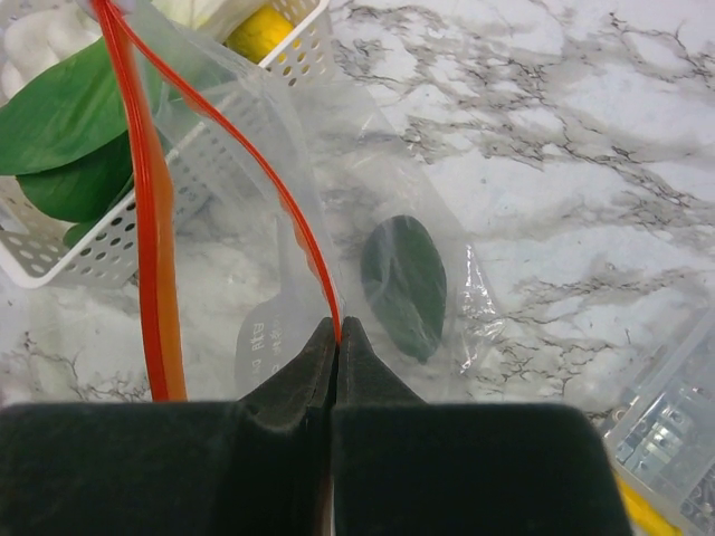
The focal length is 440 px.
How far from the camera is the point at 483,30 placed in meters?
0.375

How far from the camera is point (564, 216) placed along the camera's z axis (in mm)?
338

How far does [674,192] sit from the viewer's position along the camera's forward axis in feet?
1.087

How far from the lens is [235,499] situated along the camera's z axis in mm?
37

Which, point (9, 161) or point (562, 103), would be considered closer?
point (9, 161)

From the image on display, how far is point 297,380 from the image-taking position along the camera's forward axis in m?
0.091

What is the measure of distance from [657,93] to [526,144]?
112mm

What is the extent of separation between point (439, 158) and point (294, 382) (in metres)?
0.302

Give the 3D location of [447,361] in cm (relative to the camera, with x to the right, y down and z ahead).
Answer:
(6.5, 6.8, 32.8)

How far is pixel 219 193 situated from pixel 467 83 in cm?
23.0

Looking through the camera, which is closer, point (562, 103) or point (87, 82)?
point (87, 82)

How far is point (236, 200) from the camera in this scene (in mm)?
372

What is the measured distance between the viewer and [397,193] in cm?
35.7

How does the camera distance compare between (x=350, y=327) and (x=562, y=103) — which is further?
(x=562, y=103)

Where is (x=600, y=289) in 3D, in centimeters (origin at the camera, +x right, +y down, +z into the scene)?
(17.9, 1.4, 32.5)

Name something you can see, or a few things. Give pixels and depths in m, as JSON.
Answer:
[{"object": "zip-top bag", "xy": [334, 145], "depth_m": 0.371}]

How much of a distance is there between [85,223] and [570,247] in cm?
35.5

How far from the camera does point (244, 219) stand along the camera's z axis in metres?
0.369
